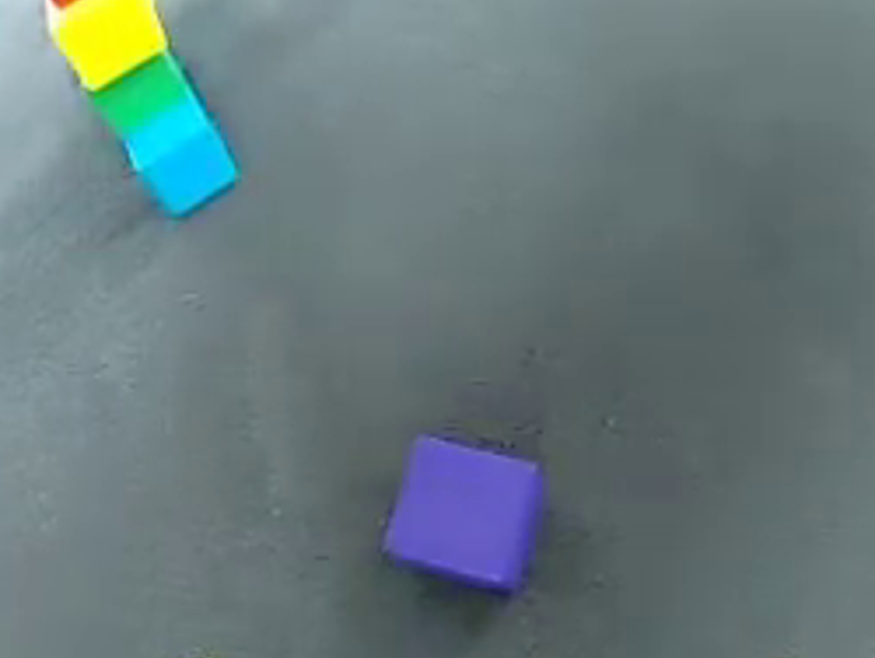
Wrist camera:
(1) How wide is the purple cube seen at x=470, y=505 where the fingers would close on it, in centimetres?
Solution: 3.3 centimetres
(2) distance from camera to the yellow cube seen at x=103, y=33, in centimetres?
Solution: 18.5 centimetres
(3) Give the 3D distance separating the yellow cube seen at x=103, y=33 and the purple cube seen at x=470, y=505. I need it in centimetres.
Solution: 18.2 centimetres
